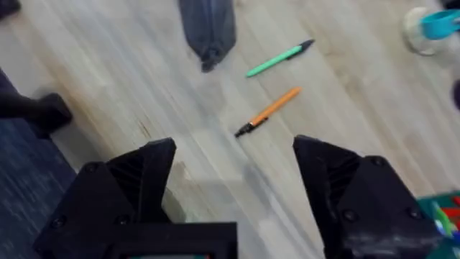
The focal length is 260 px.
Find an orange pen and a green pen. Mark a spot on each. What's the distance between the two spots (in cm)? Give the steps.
Orange pen: pixel (261, 118), depth ~ 43.9 cm
Green pen: pixel (300, 47), depth ~ 47.0 cm
Offset in the image plane ~ 14.7 cm
Depth offset = 47.0 - 43.9 = 3.1 cm
Distance = sqrt(offset in the image plane**2 + depth offset**2) = sqrt(14.7**2 + 3.1**2) = 15.0 cm
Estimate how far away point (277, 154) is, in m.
0.449
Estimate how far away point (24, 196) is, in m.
1.048
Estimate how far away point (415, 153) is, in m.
0.512
